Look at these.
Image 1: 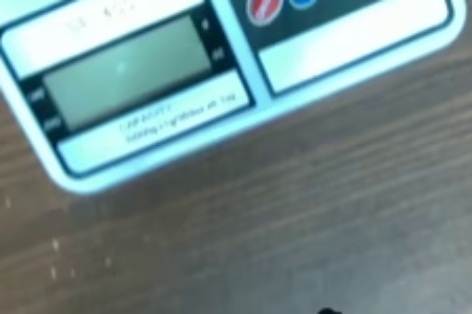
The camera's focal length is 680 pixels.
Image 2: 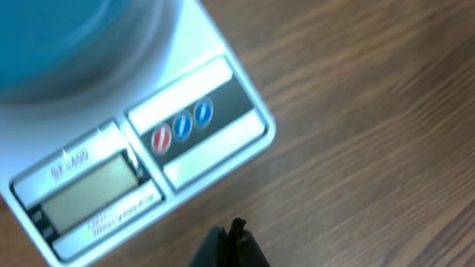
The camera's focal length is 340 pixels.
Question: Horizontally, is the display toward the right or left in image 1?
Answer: Left.

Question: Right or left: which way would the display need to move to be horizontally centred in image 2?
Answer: Right.

